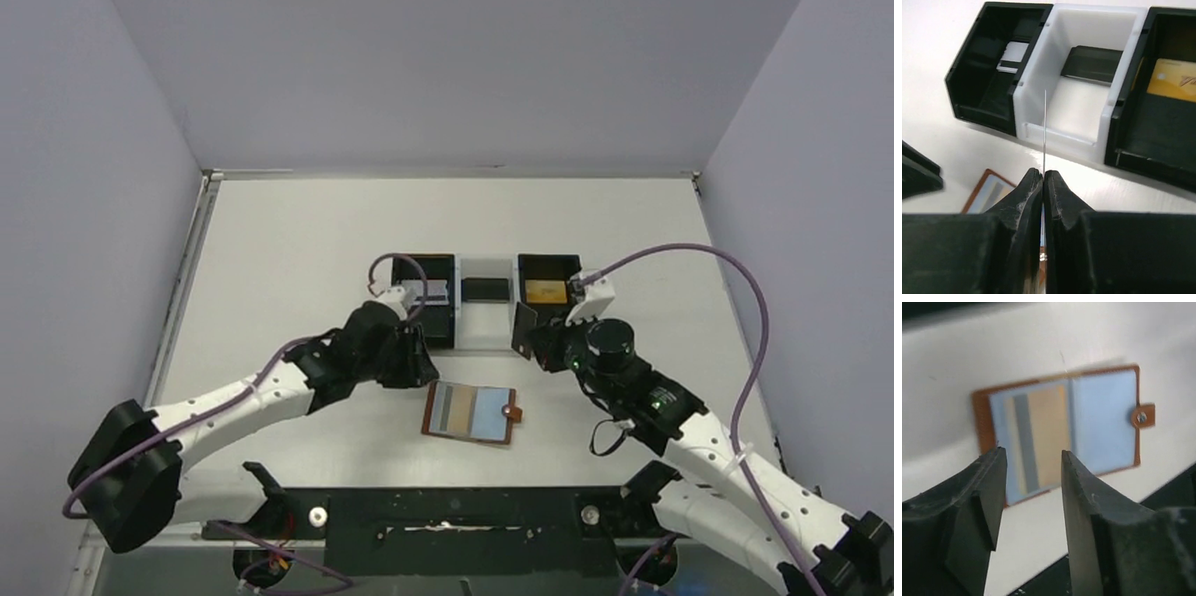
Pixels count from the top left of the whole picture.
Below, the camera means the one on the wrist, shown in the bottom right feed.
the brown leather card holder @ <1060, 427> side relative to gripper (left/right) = right
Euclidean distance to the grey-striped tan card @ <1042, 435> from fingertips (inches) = 3.7
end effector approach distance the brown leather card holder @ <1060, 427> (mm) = 73
